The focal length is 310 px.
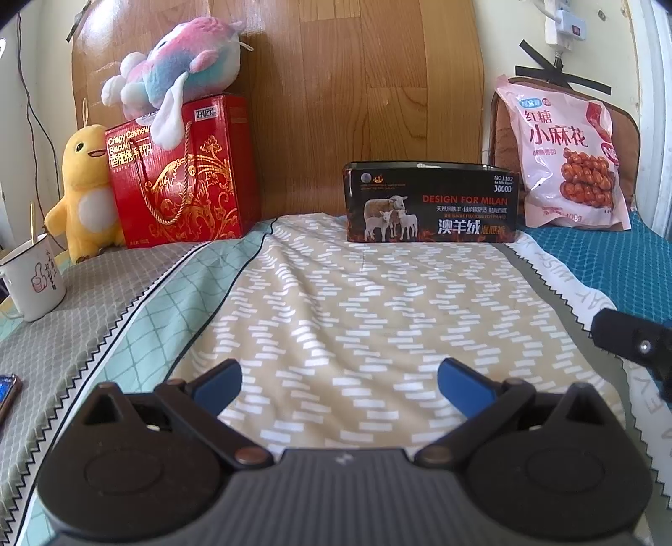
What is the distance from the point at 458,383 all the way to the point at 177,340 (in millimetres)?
172

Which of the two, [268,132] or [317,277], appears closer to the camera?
[317,277]

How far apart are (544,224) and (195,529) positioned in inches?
17.97

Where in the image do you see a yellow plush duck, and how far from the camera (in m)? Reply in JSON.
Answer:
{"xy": [84, 193], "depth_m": 0.332}

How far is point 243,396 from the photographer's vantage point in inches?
6.28

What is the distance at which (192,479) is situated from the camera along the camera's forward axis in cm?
4.7

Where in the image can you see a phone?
[8, 393]

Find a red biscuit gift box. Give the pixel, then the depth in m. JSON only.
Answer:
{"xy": [181, 172], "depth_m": 0.351}

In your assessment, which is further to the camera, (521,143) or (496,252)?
(521,143)

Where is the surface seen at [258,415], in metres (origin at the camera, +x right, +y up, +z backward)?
(-0.044, -0.066, -0.149)

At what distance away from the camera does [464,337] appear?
190 mm

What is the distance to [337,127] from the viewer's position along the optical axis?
16.49 inches

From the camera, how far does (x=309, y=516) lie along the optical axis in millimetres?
42

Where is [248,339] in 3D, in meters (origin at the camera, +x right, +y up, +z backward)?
(-0.064, -0.035, -0.203)

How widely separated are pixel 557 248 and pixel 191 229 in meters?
0.461

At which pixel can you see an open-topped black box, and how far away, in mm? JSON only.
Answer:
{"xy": [432, 203], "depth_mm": 317}

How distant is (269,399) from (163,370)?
6.9 centimetres

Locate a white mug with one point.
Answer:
[32, 282]

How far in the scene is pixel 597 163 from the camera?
304mm

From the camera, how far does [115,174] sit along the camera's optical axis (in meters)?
0.343

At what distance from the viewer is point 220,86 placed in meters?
0.319

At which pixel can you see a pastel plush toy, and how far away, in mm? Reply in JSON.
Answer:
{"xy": [176, 71], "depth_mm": 256}

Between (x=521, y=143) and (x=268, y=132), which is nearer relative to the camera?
(x=521, y=143)
